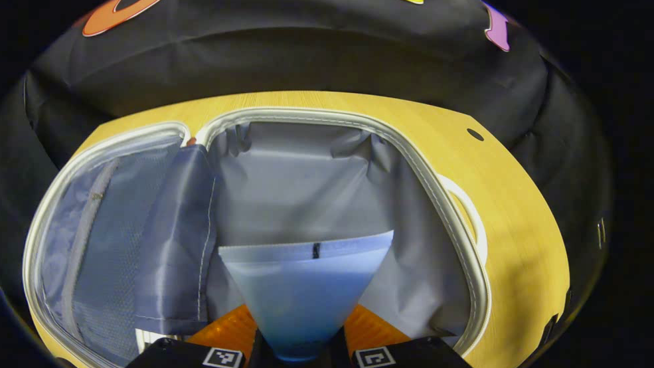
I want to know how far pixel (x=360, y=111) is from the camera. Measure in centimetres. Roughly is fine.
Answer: 39 centimetres
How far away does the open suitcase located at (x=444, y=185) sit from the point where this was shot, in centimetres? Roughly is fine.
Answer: 16 centimetres
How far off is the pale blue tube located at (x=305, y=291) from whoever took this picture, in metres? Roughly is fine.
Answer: 0.06 metres
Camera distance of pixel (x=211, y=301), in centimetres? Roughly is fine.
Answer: 11 centimetres
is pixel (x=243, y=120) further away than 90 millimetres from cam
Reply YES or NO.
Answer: YES
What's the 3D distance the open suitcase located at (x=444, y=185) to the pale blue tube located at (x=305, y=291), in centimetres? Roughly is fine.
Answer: 15 centimetres
